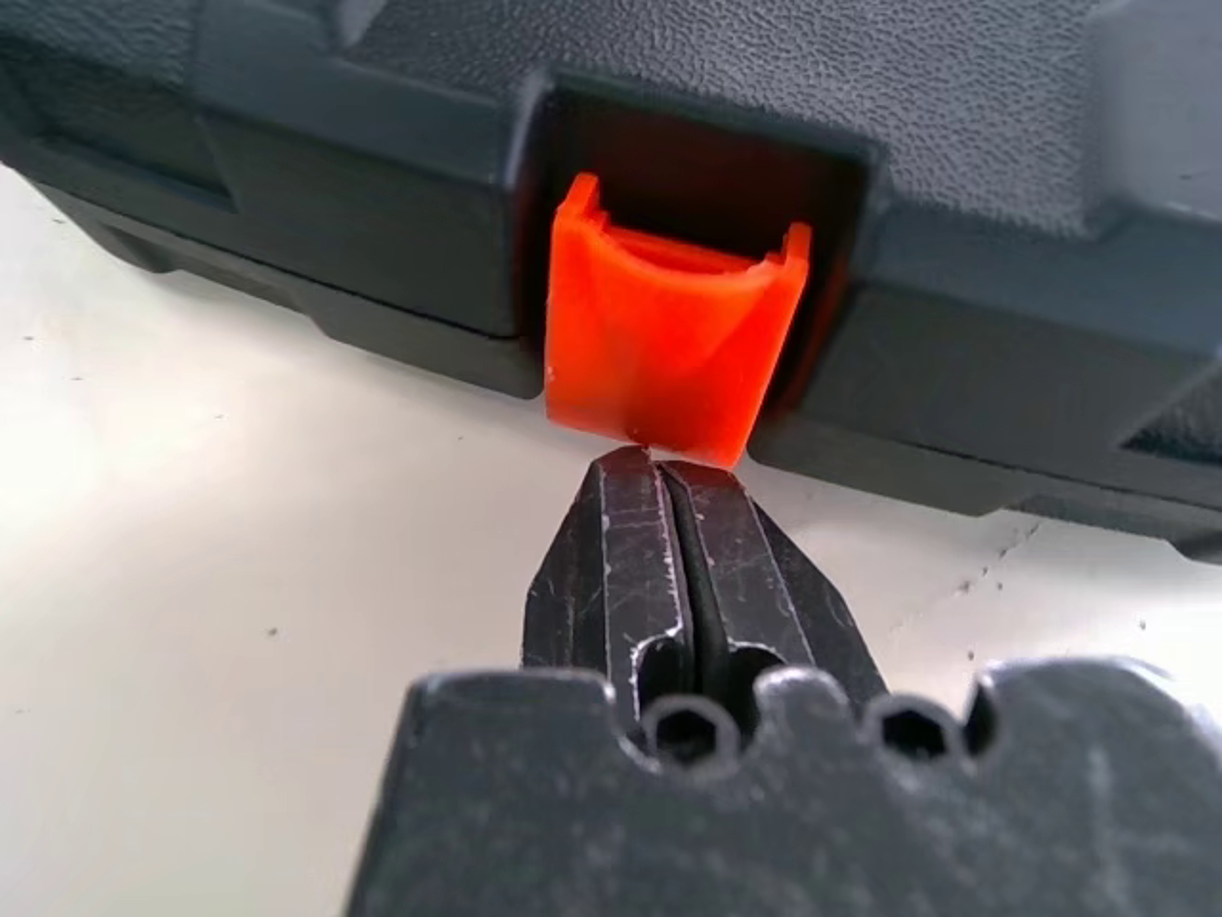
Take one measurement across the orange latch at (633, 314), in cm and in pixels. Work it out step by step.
True size: about 2.3 cm
Opposite edges: (547, 295), (781, 349)
Apparent size = sqrt((781 - 547)^2 + (349 - 295)^2) = 240 px
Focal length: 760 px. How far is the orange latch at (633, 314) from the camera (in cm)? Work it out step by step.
Distance = focal length * true size / apparent size = 760 * 2.3 / 240 = 7.3 cm
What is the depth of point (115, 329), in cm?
12.7
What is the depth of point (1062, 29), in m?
0.069
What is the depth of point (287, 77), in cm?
6.7
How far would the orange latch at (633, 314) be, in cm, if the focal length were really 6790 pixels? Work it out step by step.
Distance = focal length * true size / apparent size = 6790 * 2.3 / 240 = 65.1 cm
